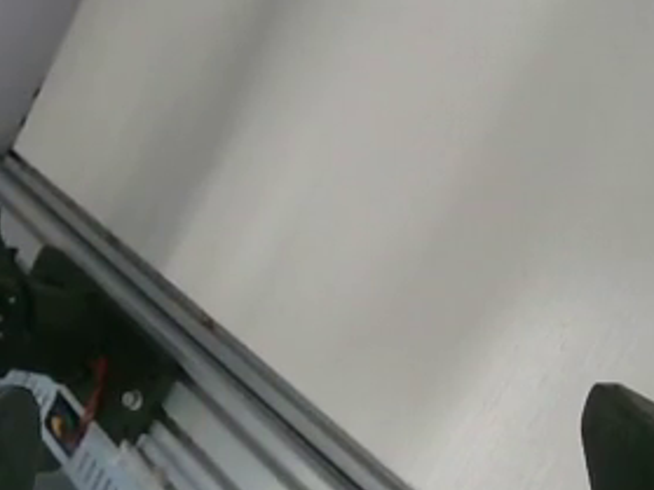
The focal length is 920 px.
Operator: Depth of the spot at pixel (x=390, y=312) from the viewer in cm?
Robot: 49.1 centimetres
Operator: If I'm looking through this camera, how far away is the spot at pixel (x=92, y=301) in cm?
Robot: 64.1 centimetres
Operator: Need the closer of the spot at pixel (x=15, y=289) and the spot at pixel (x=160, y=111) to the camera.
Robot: the spot at pixel (x=15, y=289)
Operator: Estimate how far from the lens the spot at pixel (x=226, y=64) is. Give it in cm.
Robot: 63.7 centimetres
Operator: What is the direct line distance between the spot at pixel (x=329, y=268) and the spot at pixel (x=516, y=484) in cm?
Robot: 16.9 centimetres
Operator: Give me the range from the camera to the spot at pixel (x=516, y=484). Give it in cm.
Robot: 41.9 centimetres
